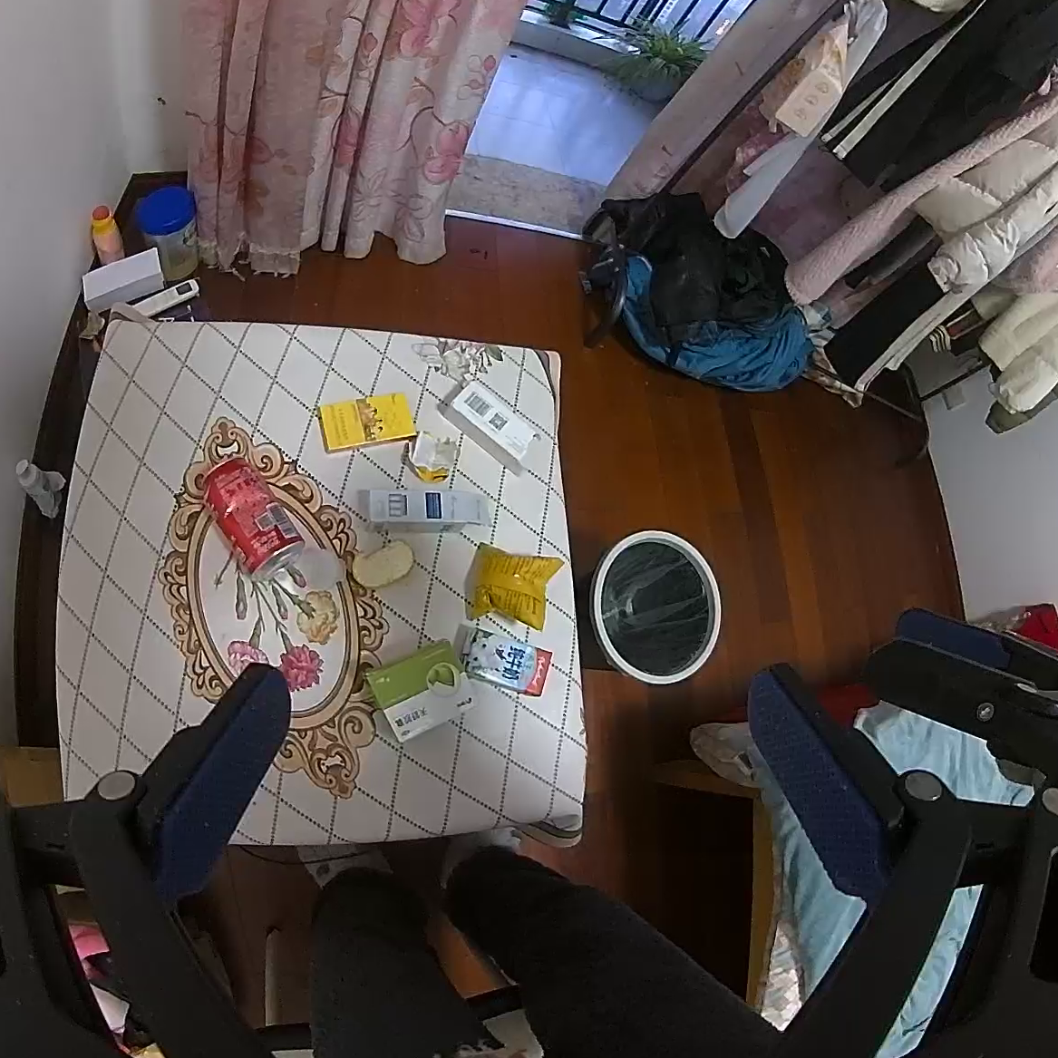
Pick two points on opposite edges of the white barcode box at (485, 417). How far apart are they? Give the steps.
Actual size ~ 10.7 cm
Opposite edges: (457, 393), (526, 452)
Apparent size = sqrt((526 - 457)**2 + (452 - 393)**2) = 91 px
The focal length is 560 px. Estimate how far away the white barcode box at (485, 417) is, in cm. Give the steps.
Depth = focal length * actual size / apparent size = 560 * 10.7 / 91 = 65.8 cm
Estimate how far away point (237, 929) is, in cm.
66.4
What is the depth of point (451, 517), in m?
0.562
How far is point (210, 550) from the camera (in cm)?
49.3
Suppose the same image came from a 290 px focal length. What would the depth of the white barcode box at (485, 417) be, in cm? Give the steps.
Depth = focal length * actual size / apparent size = 290 * 10.7 / 91 = 34.1 cm
